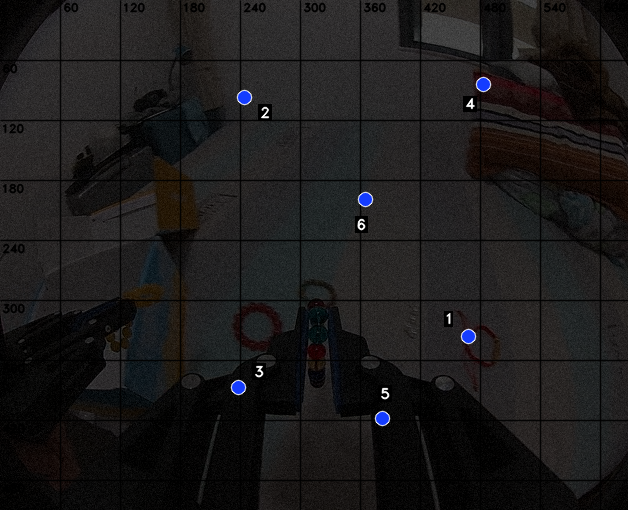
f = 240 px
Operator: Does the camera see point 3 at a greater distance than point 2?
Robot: Nope.
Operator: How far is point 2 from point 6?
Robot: 40.7 in.
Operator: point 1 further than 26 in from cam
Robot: Nope.
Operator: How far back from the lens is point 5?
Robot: 2.0 in.
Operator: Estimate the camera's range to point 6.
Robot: 22.6 in.
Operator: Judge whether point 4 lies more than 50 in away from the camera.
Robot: Nope.
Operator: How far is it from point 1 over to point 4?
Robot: 33.5 in.
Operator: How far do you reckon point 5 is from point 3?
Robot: 1.6 in.
